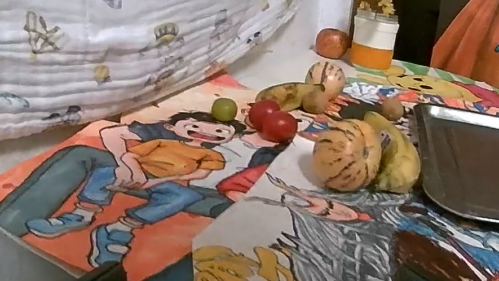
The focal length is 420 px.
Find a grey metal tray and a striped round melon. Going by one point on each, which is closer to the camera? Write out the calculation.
Grey metal tray: pixel (486, 168), depth ≈ 39.2 cm
Striped round melon: pixel (348, 150), depth ≈ 29.1 cm
Depths: 29.1 < 39.2
Closer: striped round melon
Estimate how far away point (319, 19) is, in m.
0.83
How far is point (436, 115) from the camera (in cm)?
52.3
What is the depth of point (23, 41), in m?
0.24
